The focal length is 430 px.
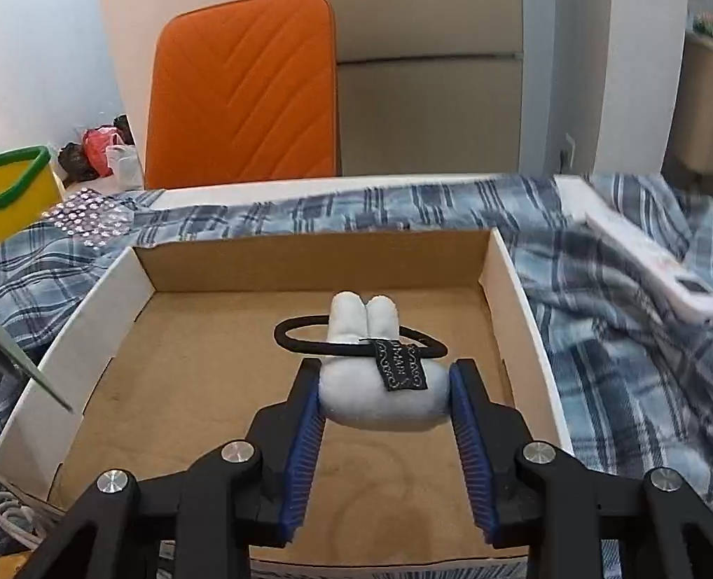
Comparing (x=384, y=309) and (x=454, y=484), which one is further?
(x=454, y=484)

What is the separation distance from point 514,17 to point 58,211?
91.6 cm

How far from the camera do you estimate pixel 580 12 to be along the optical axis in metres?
0.93

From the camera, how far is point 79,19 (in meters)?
2.15

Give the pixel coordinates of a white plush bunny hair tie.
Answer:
(381, 381)

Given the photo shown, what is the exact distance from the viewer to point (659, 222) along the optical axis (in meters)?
0.27

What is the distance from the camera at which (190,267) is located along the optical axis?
0.27 m

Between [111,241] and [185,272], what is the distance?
13.3cm

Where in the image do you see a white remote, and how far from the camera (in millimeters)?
(661, 269), 207 millimeters

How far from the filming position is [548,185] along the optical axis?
1.110 feet

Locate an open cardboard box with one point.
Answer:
[312, 269]

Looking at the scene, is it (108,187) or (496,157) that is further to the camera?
(108,187)

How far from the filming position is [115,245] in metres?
0.34

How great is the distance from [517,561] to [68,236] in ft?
1.32

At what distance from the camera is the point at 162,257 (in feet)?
0.89

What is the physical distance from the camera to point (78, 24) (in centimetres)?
215.6

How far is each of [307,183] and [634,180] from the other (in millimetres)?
305

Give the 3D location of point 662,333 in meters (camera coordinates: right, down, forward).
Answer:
(0.161, 0.026, 0.185)

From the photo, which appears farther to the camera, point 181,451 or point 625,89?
point 625,89

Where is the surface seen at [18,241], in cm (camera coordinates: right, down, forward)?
(-32.0, -3.7, 31.1)
